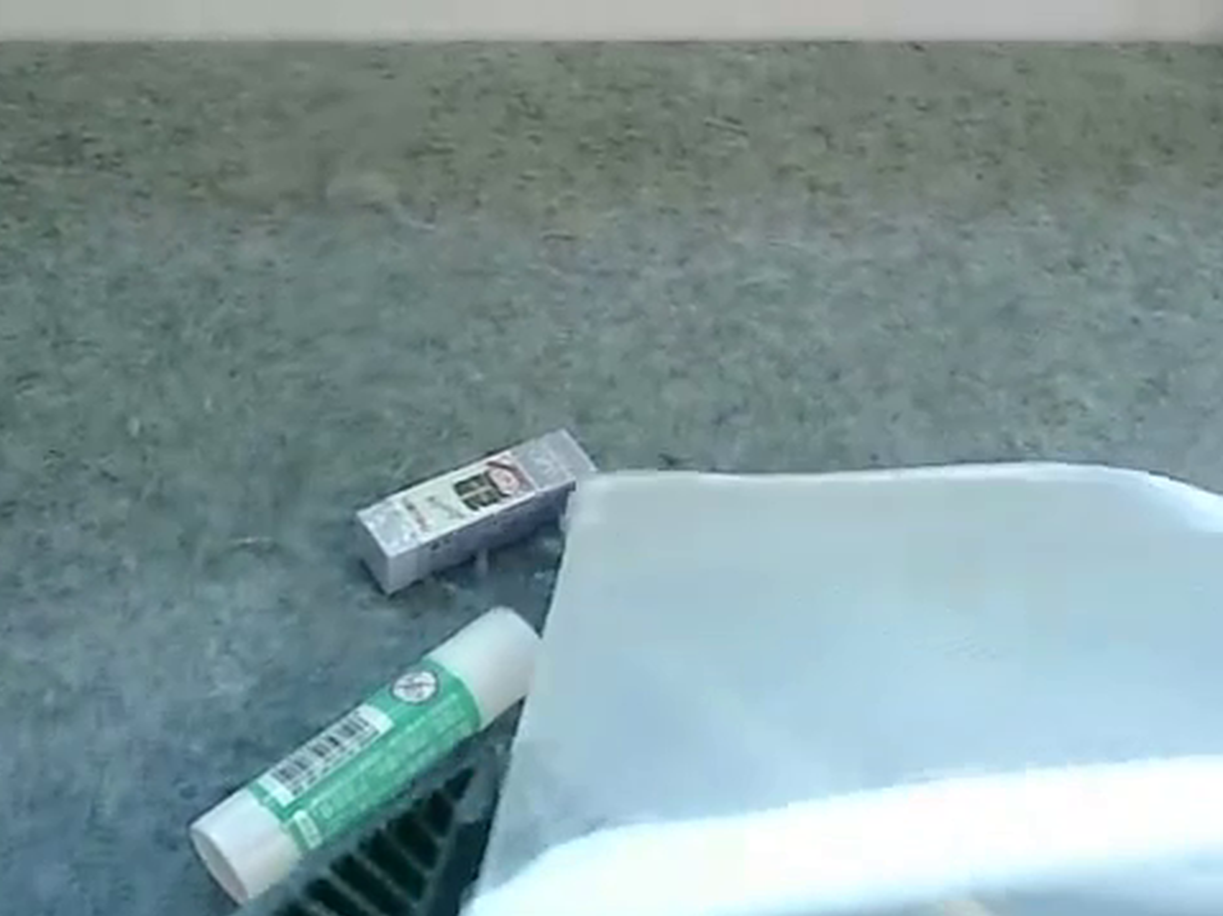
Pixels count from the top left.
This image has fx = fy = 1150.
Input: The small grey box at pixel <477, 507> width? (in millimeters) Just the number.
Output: 20
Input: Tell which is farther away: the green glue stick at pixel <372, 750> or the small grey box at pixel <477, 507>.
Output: small grey box
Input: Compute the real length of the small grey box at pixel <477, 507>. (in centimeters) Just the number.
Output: 6.4
